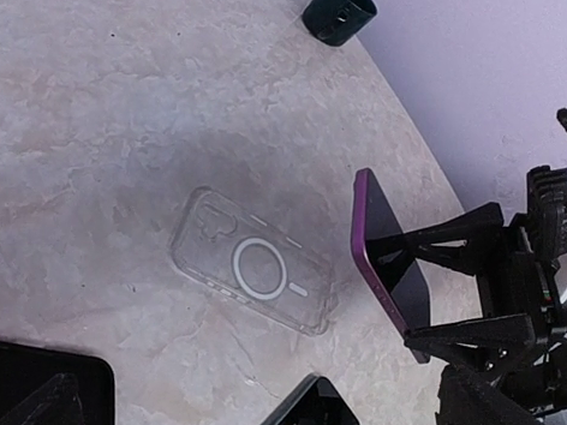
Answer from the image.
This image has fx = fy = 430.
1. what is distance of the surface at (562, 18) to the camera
approximately 52.8 cm
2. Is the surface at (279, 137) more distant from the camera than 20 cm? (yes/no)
yes
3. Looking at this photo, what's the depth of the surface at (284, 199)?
approximately 41.6 cm
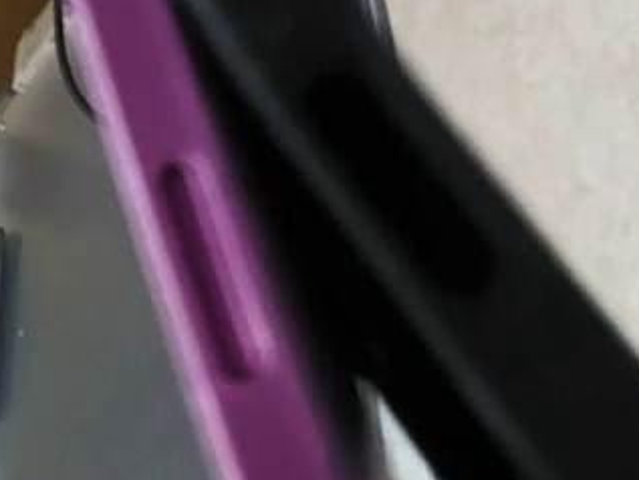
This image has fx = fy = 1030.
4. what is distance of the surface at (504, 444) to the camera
approximately 6.7 cm
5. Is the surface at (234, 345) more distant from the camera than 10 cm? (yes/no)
no
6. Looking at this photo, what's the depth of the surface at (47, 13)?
approximately 90.0 cm
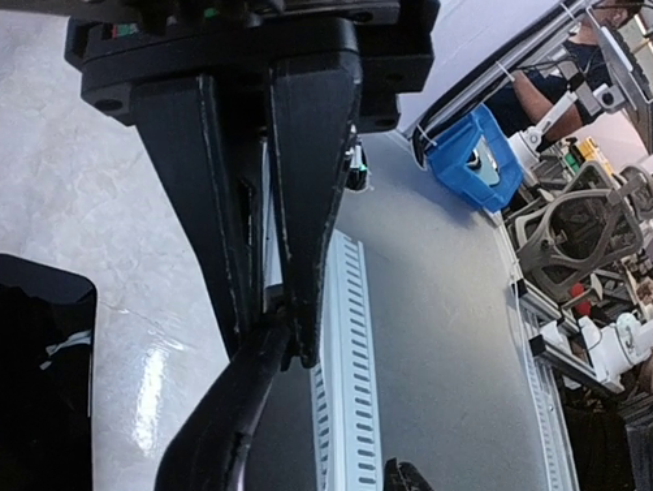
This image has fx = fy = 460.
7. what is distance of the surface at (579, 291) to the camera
approximately 228.2 cm
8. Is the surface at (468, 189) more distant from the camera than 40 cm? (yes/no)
yes
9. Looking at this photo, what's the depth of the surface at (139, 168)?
approximately 33.3 cm
